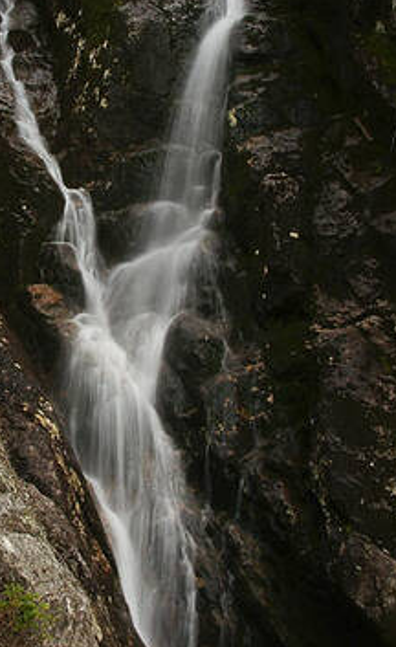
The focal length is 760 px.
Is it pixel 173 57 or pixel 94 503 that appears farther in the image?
pixel 173 57

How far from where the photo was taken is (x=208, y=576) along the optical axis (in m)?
11.3

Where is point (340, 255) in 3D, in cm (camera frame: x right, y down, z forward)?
(212, -107, 1187)

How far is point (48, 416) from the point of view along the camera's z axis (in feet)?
35.3

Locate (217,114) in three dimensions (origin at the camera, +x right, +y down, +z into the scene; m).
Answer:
(0.35, -3.73, 13.38)

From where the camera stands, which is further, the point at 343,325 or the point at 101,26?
the point at 101,26

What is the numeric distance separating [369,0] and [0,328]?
8053mm

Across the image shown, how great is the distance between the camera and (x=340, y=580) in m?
10.4

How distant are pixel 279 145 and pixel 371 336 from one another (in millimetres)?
3582

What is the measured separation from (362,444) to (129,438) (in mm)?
3312

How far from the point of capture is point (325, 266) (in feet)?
39.0

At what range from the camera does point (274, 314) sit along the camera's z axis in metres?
11.9

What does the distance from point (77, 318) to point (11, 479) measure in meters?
4.02

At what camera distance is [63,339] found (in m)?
11.9

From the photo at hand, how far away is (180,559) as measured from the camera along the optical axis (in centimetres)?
1137

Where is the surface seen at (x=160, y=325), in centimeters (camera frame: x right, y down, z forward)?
(-62, 0, 1244)

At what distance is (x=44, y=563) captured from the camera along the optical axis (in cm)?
758

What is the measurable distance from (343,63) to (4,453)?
28.0 ft

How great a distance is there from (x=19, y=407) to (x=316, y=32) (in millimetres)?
8417

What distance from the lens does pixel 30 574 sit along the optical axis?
7237 millimetres
